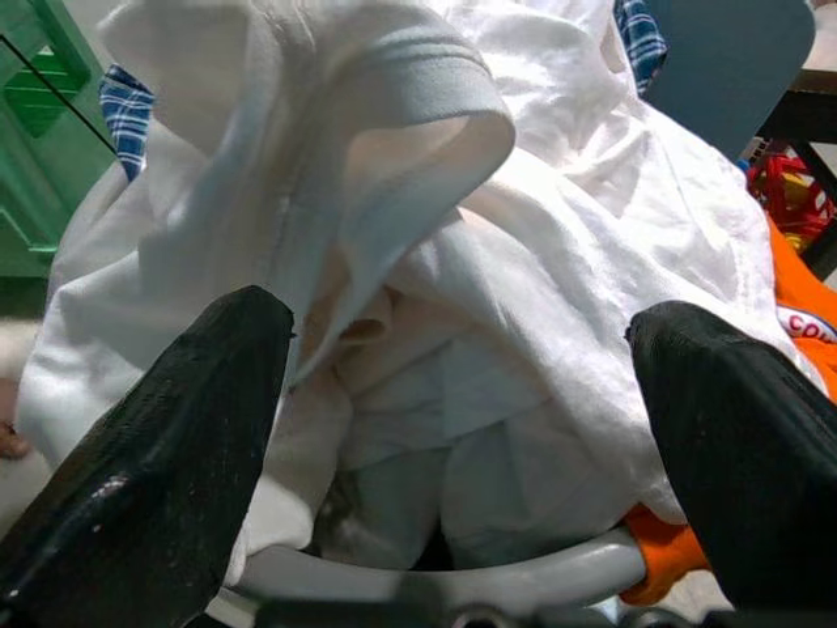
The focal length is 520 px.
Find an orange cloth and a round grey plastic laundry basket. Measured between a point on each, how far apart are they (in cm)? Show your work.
Orange cloth: pixel (670, 548), depth ≈ 16.0 cm
Round grey plastic laundry basket: pixel (582, 575), depth ≈ 15.8 cm
Offset in the image plane ≈ 2.9 cm
Depth offset = 16.0 - 15.8 = 0.2 cm
Distance = √(offset in the image plane² + depth offset²) = √(2.9² + 0.2²) = 2.9 cm
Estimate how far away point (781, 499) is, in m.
0.064
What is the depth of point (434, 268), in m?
0.139
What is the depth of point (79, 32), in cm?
77.5
